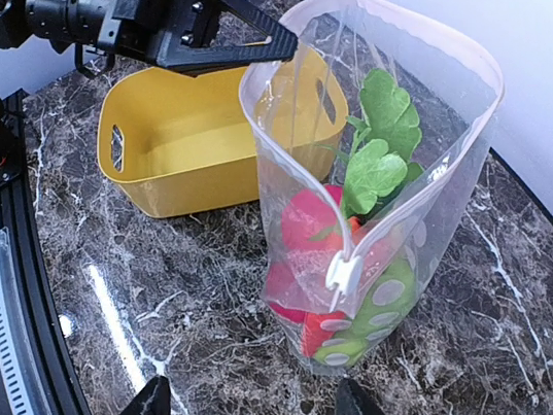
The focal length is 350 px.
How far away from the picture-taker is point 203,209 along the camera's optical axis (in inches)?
18.08

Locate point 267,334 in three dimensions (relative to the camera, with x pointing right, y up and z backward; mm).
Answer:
(-10, -147, -393)

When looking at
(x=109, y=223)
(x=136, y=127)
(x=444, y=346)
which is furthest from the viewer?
(x=136, y=127)

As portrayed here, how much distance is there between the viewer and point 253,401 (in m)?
0.35

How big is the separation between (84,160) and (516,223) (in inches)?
27.68

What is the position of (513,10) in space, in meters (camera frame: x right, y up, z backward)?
(0.343, 0.280, -0.374)

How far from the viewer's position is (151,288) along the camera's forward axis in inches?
16.67

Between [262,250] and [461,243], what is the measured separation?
0.28m

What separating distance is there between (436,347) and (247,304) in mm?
237

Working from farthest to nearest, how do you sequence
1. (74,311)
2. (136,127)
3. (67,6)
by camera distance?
(136,127), (74,311), (67,6)

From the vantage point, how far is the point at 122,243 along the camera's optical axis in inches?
17.97

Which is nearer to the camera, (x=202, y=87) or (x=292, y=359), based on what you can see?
(x=292, y=359)

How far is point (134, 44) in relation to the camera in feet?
0.59

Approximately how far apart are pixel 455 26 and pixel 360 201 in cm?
50.7

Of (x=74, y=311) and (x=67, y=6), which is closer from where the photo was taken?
(x=67, y=6)

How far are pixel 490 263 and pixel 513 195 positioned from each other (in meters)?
0.13

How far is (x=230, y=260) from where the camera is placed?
1.449ft

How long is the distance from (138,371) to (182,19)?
377 millimetres

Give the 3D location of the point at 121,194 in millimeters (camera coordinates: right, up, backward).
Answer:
(-234, 21, -498)

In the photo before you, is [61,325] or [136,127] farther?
[136,127]

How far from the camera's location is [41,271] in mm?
436

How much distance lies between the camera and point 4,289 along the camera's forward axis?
0.42 m

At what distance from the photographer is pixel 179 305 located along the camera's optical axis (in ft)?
1.35
